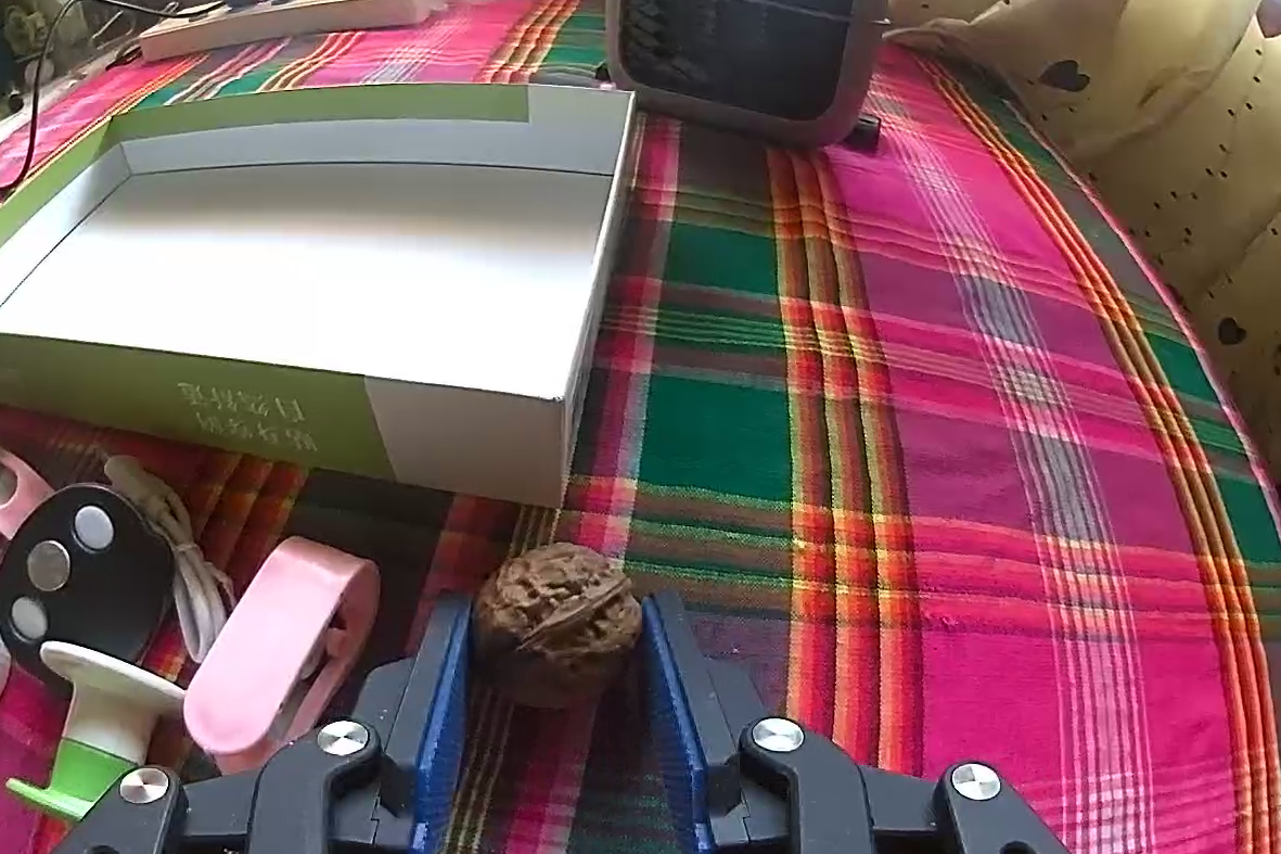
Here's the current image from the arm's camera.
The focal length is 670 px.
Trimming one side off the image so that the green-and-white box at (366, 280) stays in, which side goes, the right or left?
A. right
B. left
A
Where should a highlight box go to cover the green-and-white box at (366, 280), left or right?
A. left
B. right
A
